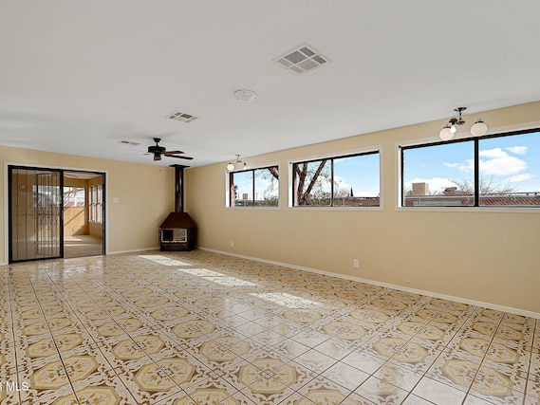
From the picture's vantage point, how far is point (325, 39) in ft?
6.71

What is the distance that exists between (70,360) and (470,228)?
4.52 metres

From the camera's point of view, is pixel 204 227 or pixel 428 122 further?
pixel 204 227

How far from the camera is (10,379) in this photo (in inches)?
80.2

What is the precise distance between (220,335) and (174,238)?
565 centimetres

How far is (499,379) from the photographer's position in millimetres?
2151

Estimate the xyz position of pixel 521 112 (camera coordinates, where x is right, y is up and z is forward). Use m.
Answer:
(2.93, 1.05, 3.35)

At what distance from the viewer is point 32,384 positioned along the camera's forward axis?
1995 mm

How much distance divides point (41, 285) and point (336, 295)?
179 inches

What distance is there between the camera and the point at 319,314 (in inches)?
131

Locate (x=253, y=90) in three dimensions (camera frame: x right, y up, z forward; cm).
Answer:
(-17, 116, 293)

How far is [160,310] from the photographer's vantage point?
3.40 meters

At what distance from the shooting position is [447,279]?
3839 millimetres

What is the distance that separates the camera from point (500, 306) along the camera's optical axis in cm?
345

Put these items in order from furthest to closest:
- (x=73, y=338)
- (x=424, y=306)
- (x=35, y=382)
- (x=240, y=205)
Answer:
(x=240, y=205), (x=424, y=306), (x=73, y=338), (x=35, y=382)

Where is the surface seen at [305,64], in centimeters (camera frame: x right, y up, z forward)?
(30, 117, 242)

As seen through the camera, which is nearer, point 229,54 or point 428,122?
point 229,54

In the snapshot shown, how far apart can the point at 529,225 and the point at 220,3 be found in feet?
12.9

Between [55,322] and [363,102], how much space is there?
4.19 m

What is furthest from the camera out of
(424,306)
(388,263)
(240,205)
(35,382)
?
(240,205)

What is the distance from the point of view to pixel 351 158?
5106 millimetres

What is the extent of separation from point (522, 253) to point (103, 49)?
4.70m

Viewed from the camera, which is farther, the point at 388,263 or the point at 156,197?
the point at 156,197
